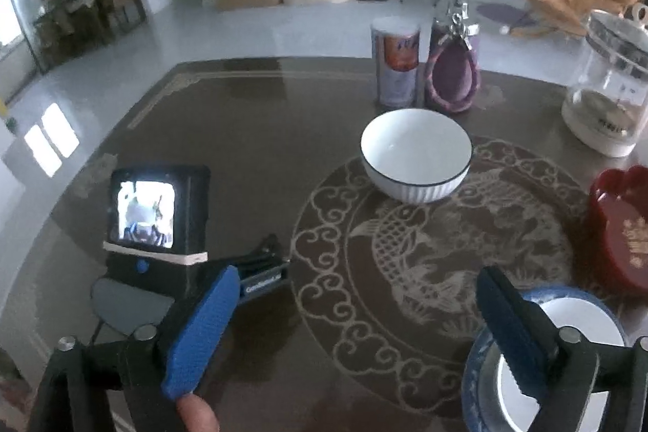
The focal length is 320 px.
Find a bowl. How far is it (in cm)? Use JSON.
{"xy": [416, 155], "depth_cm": 34.9}
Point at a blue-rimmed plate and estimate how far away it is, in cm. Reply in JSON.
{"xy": [515, 397], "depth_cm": 14.8}
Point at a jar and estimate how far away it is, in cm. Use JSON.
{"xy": [454, 69], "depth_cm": 37.2}
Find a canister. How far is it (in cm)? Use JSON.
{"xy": [396, 62], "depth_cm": 38.6}
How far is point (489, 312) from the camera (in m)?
0.09
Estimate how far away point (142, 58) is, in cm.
220.5
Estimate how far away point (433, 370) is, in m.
0.22
